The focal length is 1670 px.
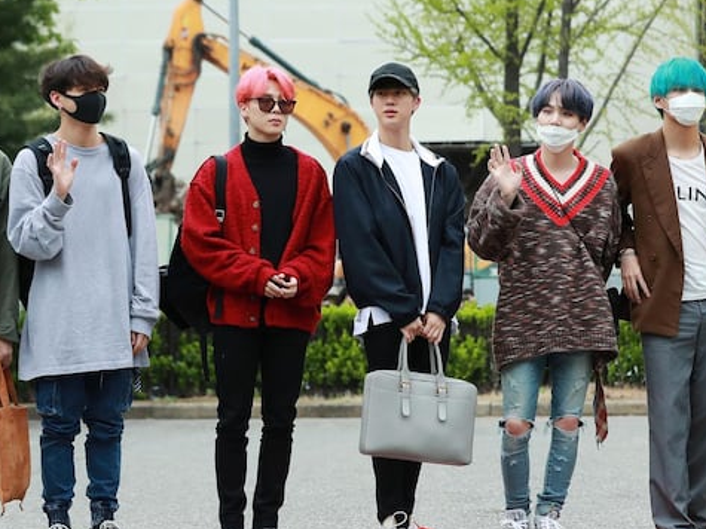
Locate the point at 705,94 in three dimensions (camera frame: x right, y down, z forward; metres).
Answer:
(1.45, -0.70, 6.84)

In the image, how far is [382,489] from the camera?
6588 mm

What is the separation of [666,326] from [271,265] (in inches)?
63.5

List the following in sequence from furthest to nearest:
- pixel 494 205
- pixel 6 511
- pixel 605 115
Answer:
pixel 605 115
pixel 6 511
pixel 494 205

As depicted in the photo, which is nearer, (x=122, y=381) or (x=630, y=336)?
(x=122, y=381)

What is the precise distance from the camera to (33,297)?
670 centimetres

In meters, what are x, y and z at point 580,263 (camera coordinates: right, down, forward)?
(0.90, 0.00, 6.57)

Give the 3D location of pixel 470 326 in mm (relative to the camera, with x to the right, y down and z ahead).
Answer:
(1277, 671, 18093)

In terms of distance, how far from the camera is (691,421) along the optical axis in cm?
686

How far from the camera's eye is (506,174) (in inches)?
254

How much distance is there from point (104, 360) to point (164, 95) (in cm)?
2187

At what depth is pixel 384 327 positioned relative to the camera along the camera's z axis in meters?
6.52

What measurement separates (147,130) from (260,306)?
32038 mm

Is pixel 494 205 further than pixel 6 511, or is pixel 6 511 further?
pixel 6 511

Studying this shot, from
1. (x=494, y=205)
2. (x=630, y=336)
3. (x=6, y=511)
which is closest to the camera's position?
(x=494, y=205)

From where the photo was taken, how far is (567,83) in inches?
265

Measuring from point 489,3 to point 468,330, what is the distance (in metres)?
4.53

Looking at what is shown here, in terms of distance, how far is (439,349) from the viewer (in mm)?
6541

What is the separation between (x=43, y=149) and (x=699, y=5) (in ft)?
60.3

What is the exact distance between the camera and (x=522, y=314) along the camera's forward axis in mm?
6574

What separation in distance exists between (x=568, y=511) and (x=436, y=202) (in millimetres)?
2731

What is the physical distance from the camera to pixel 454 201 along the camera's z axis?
667 centimetres

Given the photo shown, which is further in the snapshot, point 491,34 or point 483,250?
point 491,34
